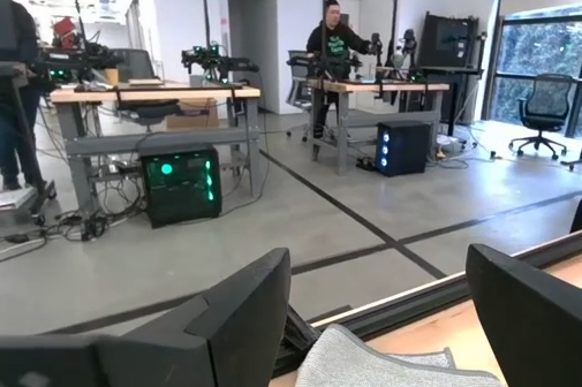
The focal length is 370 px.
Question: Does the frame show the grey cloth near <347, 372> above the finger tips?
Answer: no

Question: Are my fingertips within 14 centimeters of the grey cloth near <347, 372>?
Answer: no

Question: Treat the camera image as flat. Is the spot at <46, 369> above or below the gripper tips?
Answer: below

